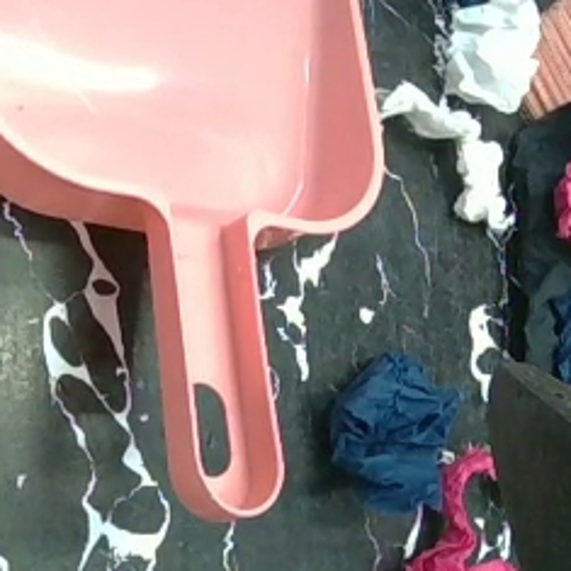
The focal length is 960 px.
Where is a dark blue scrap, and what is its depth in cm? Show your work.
Location: (392, 421)
Edge pixels: (377, 508), (405, 357)
Span in the image = sqrt((405 - 377)^2 + (508 - 357)^2) = 154 px
Physical span: about 4.8 cm
Depth = focal length * physical span / span in the image = 960 * 4.8 / 154 = 29.9 cm
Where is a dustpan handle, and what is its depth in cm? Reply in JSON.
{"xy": [202, 263], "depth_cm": 24.7}
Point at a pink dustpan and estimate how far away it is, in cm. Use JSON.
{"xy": [154, 52], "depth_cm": 29.1}
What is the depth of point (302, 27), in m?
0.32
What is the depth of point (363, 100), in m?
0.30
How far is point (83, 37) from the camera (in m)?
0.28
